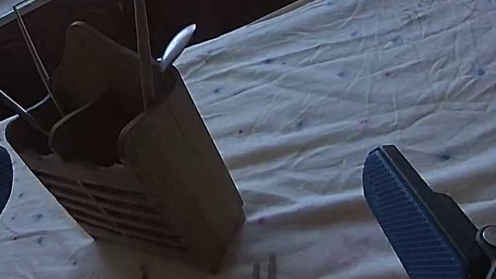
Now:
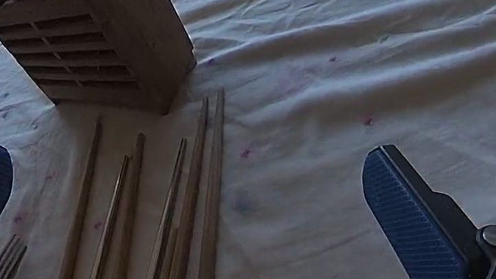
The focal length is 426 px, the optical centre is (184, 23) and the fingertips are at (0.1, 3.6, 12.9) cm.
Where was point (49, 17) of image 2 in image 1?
[98, 183]
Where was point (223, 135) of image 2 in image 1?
out of view
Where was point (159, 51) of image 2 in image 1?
[211, 218]
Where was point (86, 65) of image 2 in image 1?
[134, 226]
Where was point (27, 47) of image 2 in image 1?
[70, 195]
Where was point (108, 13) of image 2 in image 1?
[163, 191]
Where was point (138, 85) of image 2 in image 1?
[188, 250]
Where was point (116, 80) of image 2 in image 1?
[166, 243]
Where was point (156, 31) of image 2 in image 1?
[209, 199]
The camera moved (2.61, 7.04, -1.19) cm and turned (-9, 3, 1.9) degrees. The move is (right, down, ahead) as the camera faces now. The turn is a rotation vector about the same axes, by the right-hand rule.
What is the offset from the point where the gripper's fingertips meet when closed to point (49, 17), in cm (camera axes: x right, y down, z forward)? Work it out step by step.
Same point in image 1: (98, 183)
Lens distortion: too large to triangulate
Estimated depth ≈ 28.9 cm
Right of the camera ≈ -9.5 cm
Down from the camera ≈ -0.5 cm
Offset = (right, down, depth) - fingertips = (-9.5, -0.5, 28.9) - (0.1, 3.6, 12.9) = (-9.6, -4.1, 16.0) cm
Between the fingers? no
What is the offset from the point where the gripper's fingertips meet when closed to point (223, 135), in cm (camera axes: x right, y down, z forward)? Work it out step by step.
Same point in image 1: out of view, so can't triangulate
Estimated depth ≈ 26.5 cm
Right of the camera ≈ 2.5 cm
Down from the camera ≈ 7.1 cm
Offset = (right, down, depth) - fingertips = (2.5, 7.1, 26.5) - (0.1, 3.6, 12.9) = (2.4, 3.5, 13.6) cm
Between the fingers? no
